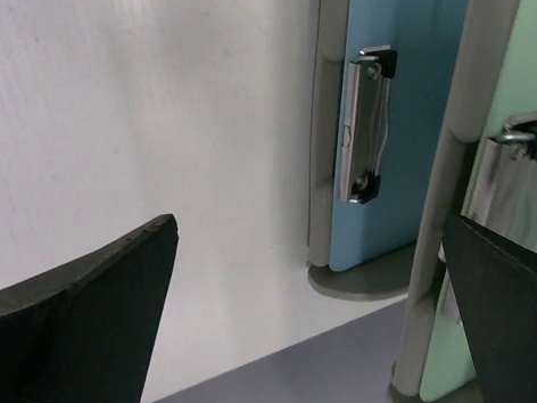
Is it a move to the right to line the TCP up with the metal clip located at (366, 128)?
yes

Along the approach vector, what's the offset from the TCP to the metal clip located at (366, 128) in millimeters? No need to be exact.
103

